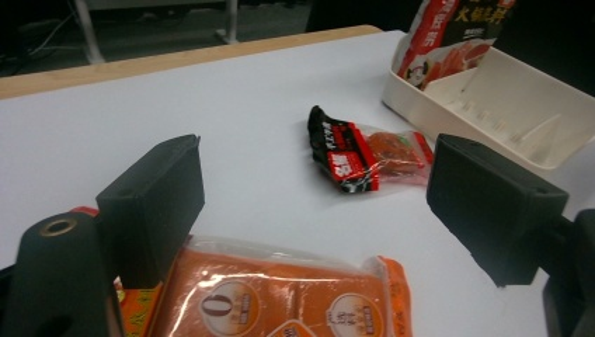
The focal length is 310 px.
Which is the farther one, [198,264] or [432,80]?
[432,80]

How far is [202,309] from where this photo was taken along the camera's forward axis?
0.186 metres

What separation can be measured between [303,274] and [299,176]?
0.113 meters

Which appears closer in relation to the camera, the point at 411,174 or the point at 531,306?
the point at 531,306

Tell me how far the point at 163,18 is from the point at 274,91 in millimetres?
2040

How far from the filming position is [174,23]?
2016 millimetres

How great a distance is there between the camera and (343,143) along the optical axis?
343 millimetres

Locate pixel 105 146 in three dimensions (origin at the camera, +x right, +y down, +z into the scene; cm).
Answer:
(-18.1, -2.1, 28.7)

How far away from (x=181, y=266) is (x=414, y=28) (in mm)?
359

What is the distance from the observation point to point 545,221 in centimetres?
6.9

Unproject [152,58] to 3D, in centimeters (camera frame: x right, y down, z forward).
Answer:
(-20.6, -15.7, 43.0)

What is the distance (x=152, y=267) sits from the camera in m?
0.070

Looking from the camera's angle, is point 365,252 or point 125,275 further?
point 365,252

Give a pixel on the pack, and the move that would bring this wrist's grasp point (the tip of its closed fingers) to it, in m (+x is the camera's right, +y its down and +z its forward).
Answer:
[281,302], offset (-0.015, 0.092, 0.090)

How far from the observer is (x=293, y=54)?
19.77 inches

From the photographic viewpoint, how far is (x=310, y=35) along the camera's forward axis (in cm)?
60.4

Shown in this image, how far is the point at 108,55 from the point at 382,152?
177.2 centimetres

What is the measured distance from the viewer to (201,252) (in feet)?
0.731
